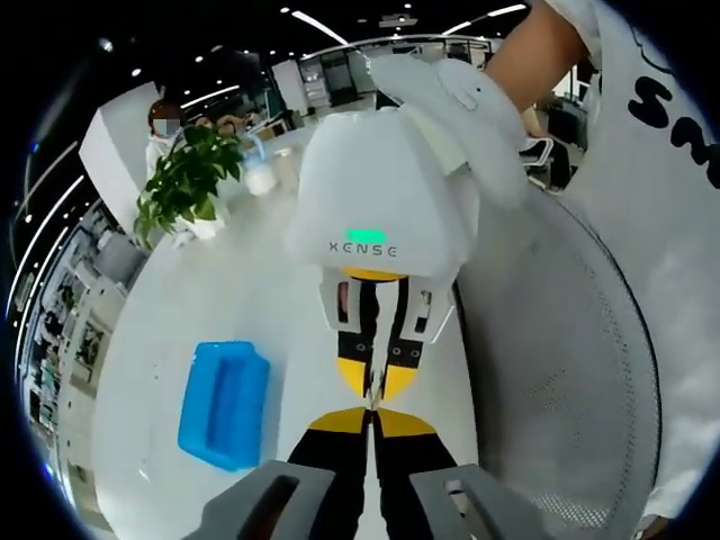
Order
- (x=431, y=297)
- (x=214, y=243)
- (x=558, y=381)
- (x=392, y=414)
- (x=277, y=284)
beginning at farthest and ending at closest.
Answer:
(x=214, y=243) > (x=277, y=284) > (x=558, y=381) > (x=431, y=297) > (x=392, y=414)

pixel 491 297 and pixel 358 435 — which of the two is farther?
pixel 491 297

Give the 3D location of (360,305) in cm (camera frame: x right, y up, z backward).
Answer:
(-0.8, -0.9, -14.6)

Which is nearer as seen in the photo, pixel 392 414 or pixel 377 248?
pixel 377 248

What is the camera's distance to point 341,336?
0.517 ft

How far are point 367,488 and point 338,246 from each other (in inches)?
10.10

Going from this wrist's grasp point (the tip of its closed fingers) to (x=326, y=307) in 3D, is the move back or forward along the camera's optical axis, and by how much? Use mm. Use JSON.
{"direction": "forward", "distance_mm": 34}

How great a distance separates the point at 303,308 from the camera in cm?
35.1

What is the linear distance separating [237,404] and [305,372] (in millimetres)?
120

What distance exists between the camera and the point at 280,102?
1304 millimetres

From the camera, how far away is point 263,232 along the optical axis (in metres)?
0.51

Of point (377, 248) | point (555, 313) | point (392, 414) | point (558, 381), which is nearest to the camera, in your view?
point (377, 248)

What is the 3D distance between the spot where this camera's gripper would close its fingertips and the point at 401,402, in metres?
0.15

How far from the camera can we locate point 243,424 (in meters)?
0.22

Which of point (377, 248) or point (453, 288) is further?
point (453, 288)

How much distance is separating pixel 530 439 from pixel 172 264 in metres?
0.95

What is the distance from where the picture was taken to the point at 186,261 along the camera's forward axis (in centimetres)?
55.2

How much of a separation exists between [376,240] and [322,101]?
22.748 feet

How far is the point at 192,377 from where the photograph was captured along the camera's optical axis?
0.26 metres

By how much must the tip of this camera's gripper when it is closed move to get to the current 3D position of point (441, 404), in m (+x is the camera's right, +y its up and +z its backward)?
(0.072, -0.067, -0.117)

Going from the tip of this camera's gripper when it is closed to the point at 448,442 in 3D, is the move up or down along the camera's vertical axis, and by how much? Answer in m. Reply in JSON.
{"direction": "down", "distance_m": 0.103}

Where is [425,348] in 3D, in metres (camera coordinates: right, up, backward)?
(0.064, -0.070, -0.276)

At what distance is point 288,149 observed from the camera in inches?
18.80

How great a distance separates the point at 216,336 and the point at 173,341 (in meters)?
0.15

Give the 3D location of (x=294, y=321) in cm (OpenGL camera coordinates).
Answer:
(-11.8, -4.6, -34.1)

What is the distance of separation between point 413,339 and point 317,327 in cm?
20.6

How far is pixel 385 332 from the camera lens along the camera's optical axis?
0.986ft
